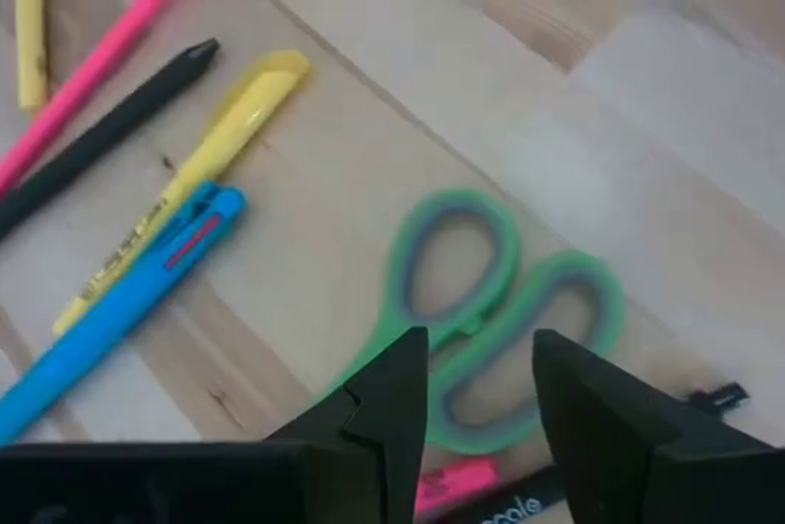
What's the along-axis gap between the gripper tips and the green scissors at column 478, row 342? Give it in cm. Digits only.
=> 3.1
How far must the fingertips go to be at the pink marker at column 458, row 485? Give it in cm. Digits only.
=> 5.6
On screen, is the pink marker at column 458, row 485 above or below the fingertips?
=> below
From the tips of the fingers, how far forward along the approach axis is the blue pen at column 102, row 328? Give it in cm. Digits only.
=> 5.2
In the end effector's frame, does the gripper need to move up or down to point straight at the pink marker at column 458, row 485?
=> down
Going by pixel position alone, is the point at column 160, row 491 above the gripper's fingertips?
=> no
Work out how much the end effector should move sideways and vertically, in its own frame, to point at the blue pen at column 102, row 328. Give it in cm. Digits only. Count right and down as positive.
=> -13.0, 2.4
